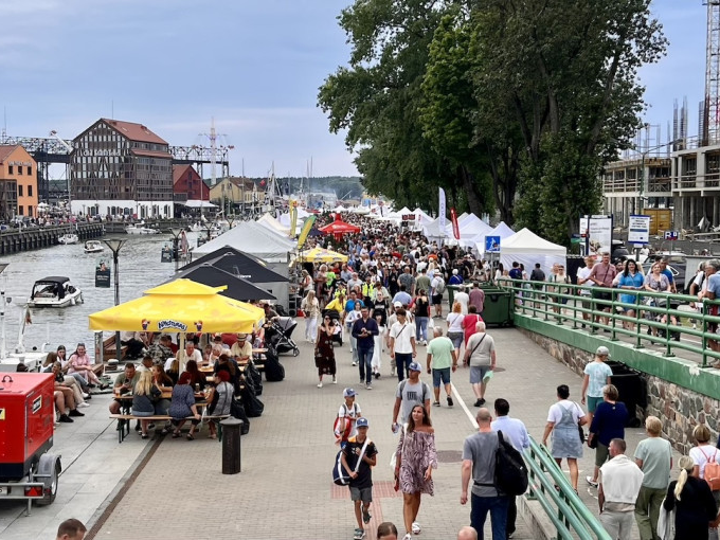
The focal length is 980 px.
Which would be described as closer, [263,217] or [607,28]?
[607,28]

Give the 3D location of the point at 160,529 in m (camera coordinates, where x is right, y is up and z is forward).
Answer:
(-2.23, -2.91, 11.00)

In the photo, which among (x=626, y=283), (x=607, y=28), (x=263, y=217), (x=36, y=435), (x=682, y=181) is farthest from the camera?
(x=682, y=181)

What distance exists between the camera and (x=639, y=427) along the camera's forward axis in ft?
50.1

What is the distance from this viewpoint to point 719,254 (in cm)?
4099

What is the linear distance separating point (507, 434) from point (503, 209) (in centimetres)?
4279

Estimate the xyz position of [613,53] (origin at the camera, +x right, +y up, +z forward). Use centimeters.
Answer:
(958, 818, 3720)

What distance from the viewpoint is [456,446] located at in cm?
1433

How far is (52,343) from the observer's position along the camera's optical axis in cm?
4529

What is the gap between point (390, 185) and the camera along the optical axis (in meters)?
73.6

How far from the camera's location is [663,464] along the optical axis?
946 centimetres

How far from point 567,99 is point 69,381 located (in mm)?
26135

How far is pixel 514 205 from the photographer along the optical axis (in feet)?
155

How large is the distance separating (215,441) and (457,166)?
41284 mm

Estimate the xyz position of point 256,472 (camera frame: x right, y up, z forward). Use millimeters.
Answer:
(-1412, -2773, 13459)

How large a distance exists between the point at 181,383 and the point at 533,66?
88.7ft

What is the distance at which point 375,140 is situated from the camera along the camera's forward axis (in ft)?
222

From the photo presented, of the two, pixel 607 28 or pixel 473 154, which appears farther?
pixel 473 154

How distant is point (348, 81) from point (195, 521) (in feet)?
157

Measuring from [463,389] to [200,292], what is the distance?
18.1ft

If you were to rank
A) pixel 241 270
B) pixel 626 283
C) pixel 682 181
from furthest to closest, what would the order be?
pixel 682 181 → pixel 241 270 → pixel 626 283

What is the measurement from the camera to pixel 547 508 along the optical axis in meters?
9.20

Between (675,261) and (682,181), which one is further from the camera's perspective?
(682,181)
